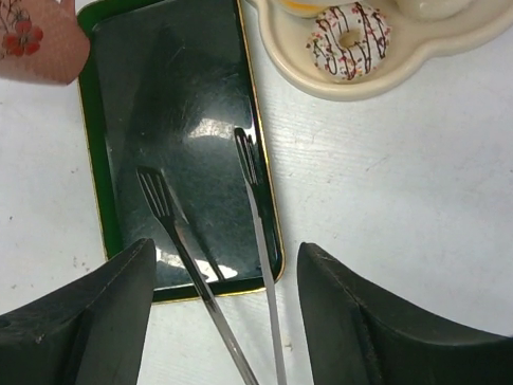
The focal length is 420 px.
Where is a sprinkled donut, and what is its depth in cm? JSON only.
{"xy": [349, 40], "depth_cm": 36.0}
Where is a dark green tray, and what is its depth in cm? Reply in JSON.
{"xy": [166, 87], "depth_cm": 42.8}
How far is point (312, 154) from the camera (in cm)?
39.6
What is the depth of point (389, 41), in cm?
35.3
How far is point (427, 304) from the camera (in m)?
0.372
